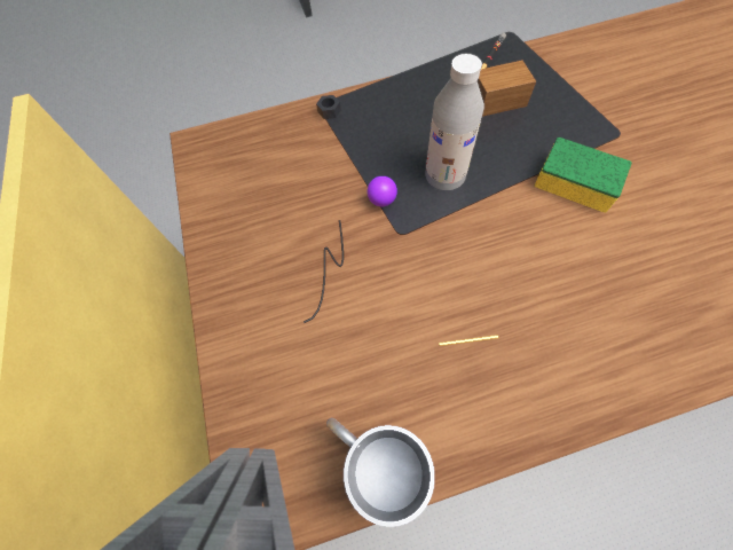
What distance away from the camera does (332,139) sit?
0.613 metres

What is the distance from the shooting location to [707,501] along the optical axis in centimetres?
107.6

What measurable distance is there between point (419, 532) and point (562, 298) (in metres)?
0.894

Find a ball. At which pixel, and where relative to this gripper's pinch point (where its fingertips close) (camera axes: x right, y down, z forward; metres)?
[381,191], offset (0.046, -0.151, 0.427)

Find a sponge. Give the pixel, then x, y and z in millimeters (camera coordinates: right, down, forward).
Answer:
(583, 174), at (276, -127, 511)

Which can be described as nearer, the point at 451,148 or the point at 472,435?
the point at 472,435

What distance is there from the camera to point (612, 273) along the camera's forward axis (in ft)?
1.620

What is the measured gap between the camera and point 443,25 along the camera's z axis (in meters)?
2.007

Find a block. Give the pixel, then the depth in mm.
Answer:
[505,87], 576 mm

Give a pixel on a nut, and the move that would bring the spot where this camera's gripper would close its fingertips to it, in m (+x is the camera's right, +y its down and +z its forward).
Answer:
(330, 103), offset (-0.031, -0.314, 0.543)

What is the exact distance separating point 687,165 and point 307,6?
80.83 inches

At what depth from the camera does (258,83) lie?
6.199 ft

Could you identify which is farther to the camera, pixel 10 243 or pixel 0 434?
pixel 10 243

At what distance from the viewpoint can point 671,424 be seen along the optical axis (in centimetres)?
116.2

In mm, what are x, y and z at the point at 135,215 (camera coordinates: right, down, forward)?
(-429, -110, 749)

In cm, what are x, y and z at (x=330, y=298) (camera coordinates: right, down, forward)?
(-4.5, 2.9, 49.8)

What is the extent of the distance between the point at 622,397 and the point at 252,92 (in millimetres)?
1911

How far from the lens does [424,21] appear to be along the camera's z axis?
2.031 metres

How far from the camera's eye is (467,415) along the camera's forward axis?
43.0cm

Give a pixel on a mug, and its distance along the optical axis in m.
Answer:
[386,473], 0.406 m

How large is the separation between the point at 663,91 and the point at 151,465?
940 mm

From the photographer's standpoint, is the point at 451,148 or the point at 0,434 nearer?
the point at 0,434

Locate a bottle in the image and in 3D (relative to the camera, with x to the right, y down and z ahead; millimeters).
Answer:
(455, 125), at (100, -168, 454)
